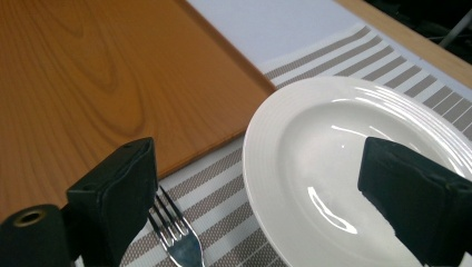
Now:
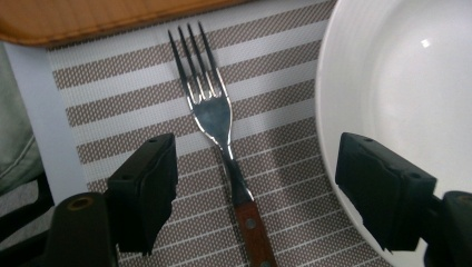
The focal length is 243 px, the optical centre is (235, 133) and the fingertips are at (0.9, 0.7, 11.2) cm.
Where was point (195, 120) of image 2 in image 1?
[172, 261]
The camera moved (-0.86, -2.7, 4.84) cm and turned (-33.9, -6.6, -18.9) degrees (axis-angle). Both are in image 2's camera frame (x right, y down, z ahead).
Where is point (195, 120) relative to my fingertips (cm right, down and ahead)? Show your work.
Match in image 1: (172, 261)
Lens distortion: small
Corrected for the turn = (172, 261) rotated by (33.9, 6.6, 18.9) degrees = (195, 89)
Disparity in y = 89 - 120 = -31 px
Pixels from centre = 89 - 133 = -44 px
Depth = (focal length * move down - pixels from centre * move ahead) / disparity = (243 * (-2.7) - (-44) * 4.84) / (-31) = (-656.1 - (-212.96)) / (-31) = -443.14 / (-31) = 14.3 cm
Right of the camera = (x - centre x) * depth / focal length = (195 - 235) * 14.3 / 243 = -2.4 cm
Down from the camera = (y - centre y) * depth / focal length = (120 - 133) * 14.3 / 243 = -0.8 cm
Offset = (right, down, depth) - fingertips = (-2.4, -0.8, 14.3) - (0.9, 0.7, 11.2) = (-3.3, -1.5, 3.1) cm
Between the fingers? no
